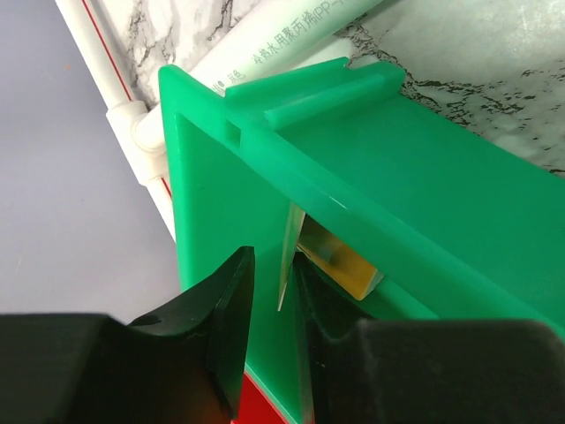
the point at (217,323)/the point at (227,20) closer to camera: the point at (217,323)
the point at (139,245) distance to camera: 17.0 inches
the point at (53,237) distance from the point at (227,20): 12.6 inches
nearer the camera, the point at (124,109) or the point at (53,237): the point at (124,109)
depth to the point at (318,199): 2.9 inches
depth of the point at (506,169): 4.0 inches
